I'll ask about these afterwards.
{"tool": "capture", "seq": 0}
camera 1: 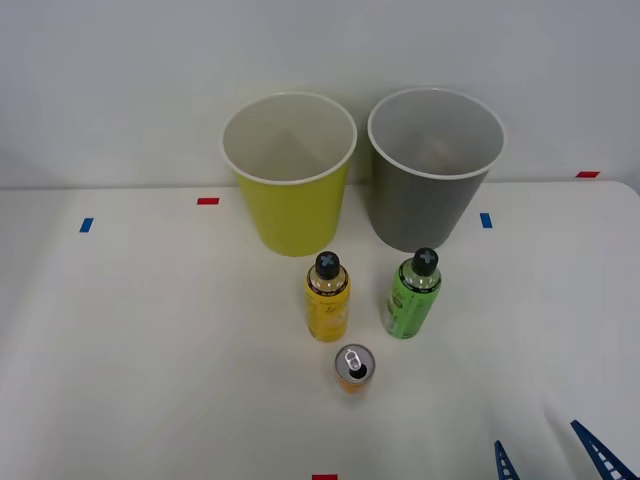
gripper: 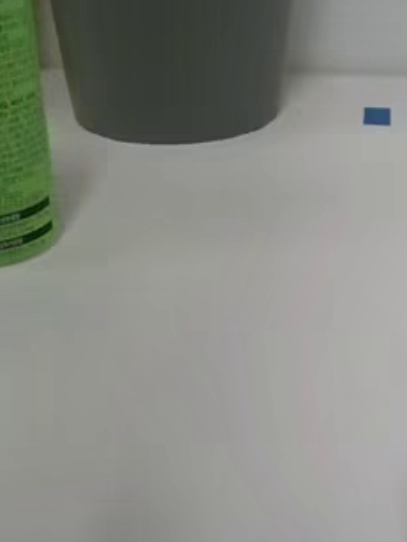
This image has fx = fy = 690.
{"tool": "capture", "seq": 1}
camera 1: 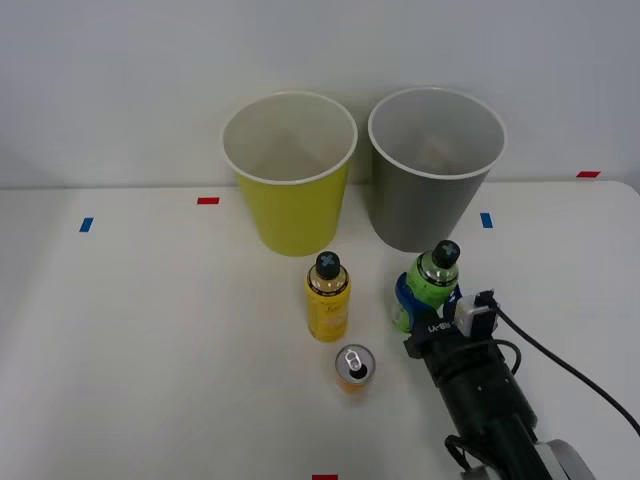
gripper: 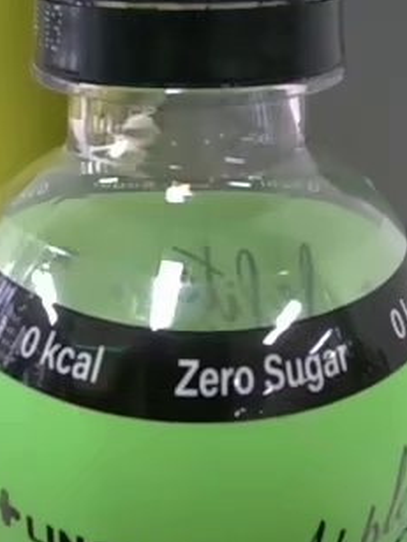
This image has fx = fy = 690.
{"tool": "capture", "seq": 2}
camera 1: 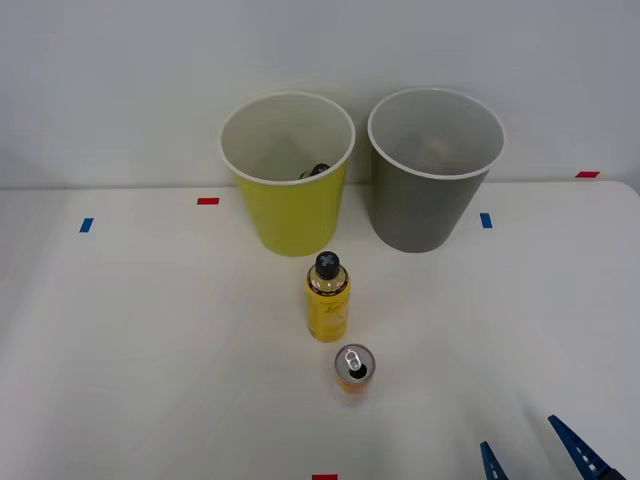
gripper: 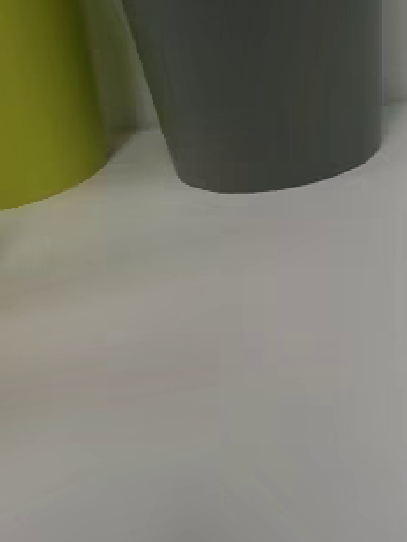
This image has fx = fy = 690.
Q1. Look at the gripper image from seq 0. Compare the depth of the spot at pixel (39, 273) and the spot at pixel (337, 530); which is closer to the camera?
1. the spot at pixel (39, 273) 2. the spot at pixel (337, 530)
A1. 2

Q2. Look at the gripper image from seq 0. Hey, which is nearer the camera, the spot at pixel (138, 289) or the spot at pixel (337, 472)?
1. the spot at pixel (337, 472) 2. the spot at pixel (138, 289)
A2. 1

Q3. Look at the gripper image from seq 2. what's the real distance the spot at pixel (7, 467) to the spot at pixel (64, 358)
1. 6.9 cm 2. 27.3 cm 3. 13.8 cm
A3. 1

